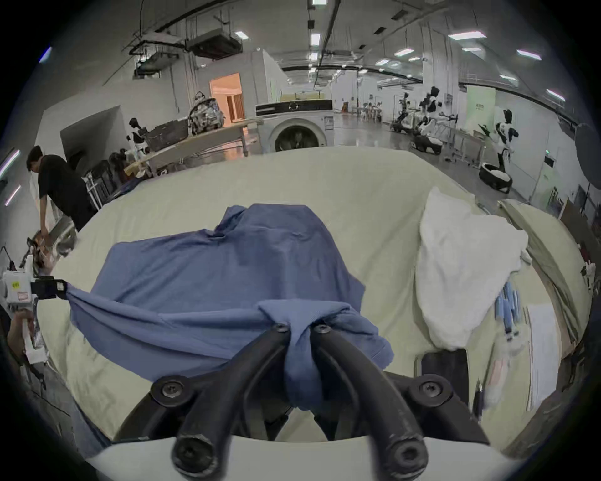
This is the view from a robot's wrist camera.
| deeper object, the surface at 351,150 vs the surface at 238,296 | surface at 351,150 |
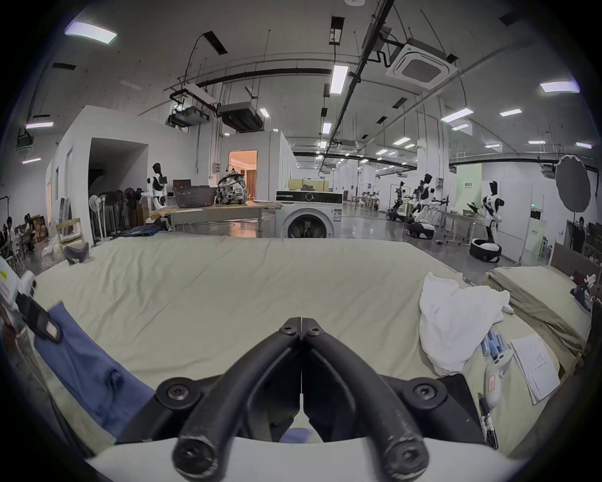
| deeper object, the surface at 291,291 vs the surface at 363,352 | surface at 291,291 |
